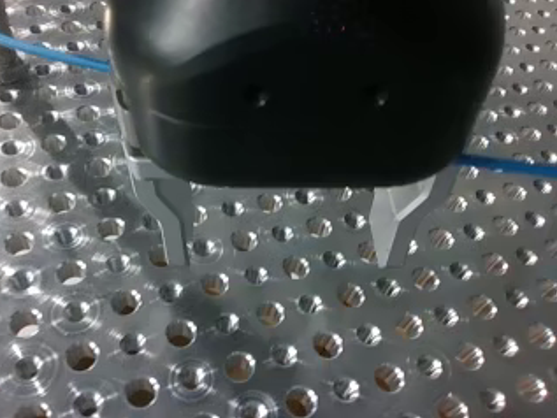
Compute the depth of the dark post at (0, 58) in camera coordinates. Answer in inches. 8 in
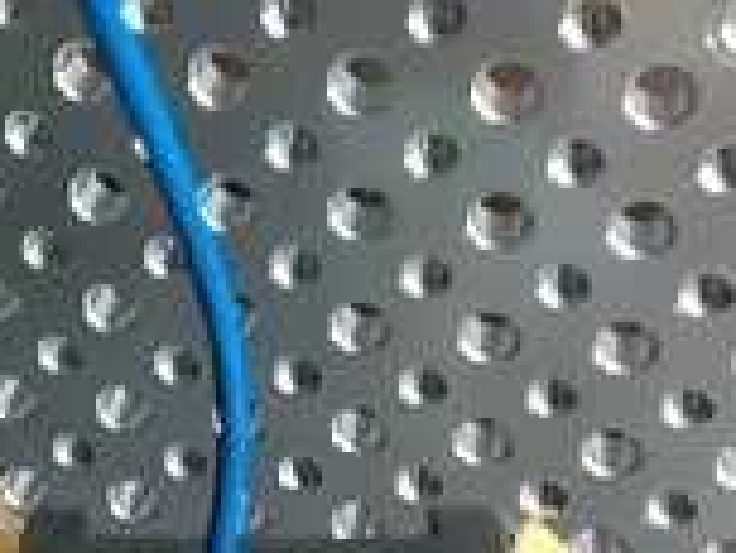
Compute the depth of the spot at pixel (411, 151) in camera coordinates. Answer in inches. 8 in
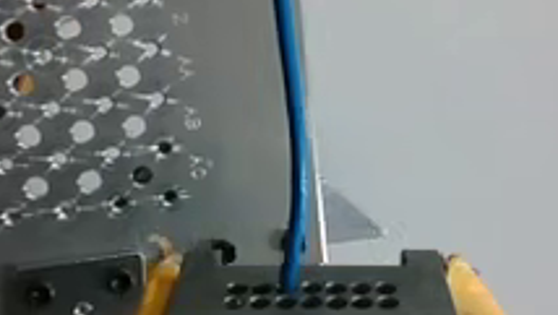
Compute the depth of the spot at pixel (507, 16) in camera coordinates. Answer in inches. 14 in
